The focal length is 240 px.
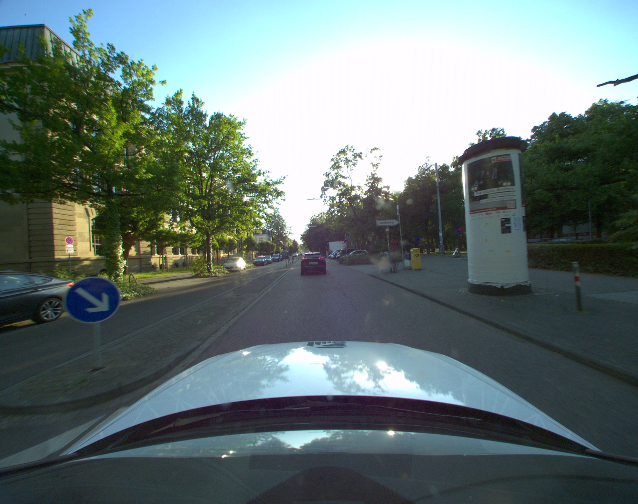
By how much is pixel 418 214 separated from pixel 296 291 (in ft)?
95.2

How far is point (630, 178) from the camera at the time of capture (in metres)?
12.7

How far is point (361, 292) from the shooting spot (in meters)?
8.69

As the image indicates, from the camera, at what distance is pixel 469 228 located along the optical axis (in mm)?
7089

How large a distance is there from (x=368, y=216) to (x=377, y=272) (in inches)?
684

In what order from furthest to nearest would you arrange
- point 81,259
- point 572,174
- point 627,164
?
1. point 81,259
2. point 572,174
3. point 627,164

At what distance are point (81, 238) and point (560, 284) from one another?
101 ft

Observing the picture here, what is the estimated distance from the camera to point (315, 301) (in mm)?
7484

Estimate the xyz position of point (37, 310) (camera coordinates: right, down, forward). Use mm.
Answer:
(-7702, 1596, 6438)

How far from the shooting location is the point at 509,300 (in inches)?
232

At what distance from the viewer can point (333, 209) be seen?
126 ft

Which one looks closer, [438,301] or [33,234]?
[438,301]

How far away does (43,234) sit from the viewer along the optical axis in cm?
1812

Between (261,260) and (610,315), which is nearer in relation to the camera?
(610,315)

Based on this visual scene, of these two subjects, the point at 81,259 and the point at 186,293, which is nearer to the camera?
the point at 186,293

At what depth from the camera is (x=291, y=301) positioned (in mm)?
7364

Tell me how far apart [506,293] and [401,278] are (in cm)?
516

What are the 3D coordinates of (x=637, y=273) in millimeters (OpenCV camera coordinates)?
(9613, 682, 7306)

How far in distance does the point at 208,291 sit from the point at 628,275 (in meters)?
15.1

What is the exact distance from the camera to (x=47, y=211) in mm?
18080

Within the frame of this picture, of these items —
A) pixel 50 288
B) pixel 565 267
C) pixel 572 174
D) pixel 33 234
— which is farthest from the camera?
pixel 33 234

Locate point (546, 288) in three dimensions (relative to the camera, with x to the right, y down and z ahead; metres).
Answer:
(6.24, 1.03, 6.68)

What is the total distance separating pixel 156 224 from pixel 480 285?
22717mm
